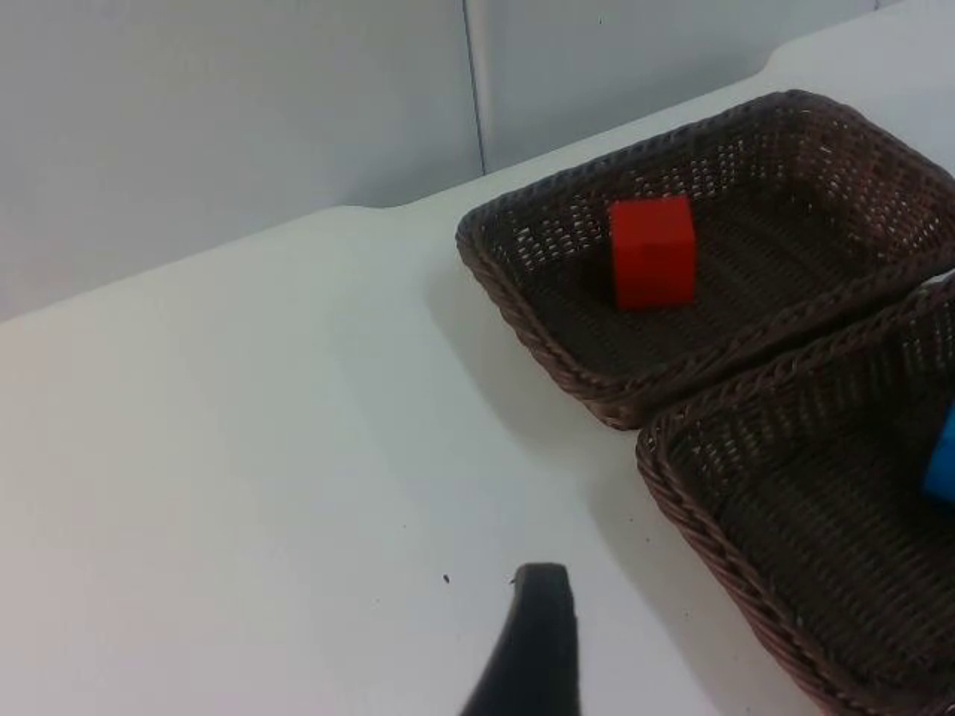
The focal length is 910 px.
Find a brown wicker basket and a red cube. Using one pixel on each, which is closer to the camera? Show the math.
Brown wicker basket: at (821, 217), depth ≈ 63.6 cm
Red cube: at (651, 230), depth ≈ 56.2 cm
Compare the depths: 56.2 < 63.6
Closer: red cube
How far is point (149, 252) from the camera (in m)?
0.684
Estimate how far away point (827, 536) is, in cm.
47.8
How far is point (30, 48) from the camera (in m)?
0.556
